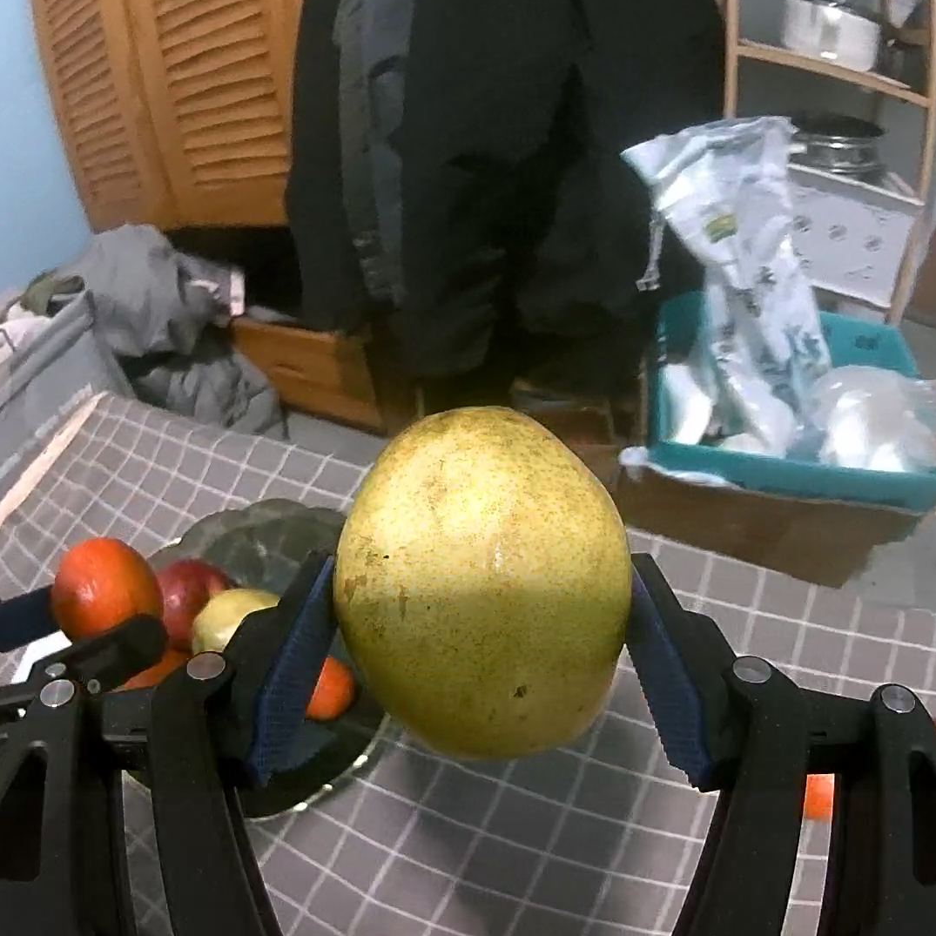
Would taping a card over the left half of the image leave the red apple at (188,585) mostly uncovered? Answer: no
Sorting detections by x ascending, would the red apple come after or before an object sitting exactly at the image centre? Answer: before
